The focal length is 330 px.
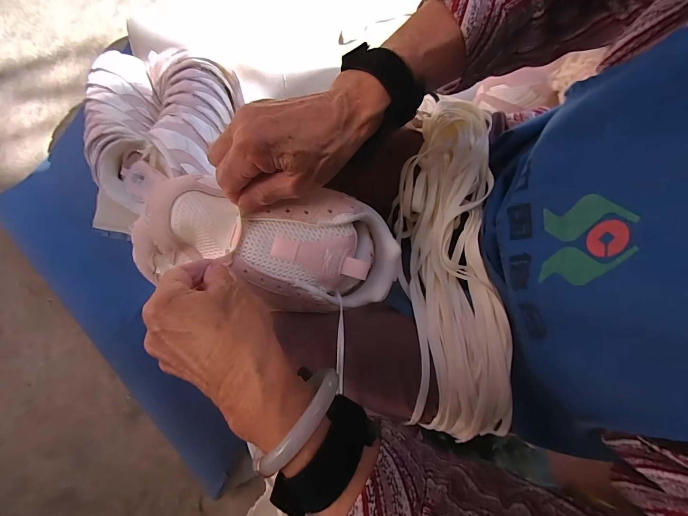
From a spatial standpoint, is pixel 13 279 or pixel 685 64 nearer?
pixel 685 64

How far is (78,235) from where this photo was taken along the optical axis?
2.326 feet

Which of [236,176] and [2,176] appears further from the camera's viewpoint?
[2,176]

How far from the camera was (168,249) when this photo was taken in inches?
11.49

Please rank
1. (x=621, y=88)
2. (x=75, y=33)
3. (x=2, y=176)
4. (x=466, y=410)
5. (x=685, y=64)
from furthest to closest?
(x=75, y=33)
(x=2, y=176)
(x=466, y=410)
(x=621, y=88)
(x=685, y=64)

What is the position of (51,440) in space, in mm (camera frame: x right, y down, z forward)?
(-607, 378, 680)

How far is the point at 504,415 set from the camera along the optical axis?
31.0cm

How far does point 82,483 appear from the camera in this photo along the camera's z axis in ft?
2.17

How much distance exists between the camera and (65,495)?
658 millimetres

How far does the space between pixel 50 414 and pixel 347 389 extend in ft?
2.55

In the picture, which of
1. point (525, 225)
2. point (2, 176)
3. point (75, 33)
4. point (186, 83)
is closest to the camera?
point (525, 225)

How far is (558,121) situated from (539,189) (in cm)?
5.7

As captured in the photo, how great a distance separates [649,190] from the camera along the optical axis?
19.4cm

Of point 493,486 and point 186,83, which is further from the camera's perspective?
point 186,83

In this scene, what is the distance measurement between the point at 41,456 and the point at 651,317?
100.1cm

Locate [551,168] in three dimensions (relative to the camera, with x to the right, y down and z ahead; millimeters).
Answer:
(160, -69, 253)

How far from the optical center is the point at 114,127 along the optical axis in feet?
2.23

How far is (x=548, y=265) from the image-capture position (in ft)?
0.80

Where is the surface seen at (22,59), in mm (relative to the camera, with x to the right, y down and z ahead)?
(-891, -551, 909)

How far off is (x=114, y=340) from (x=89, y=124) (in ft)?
1.48

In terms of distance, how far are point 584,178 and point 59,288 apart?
870 millimetres

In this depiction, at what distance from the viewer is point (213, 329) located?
0.607 feet

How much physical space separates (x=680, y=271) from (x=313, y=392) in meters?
0.21
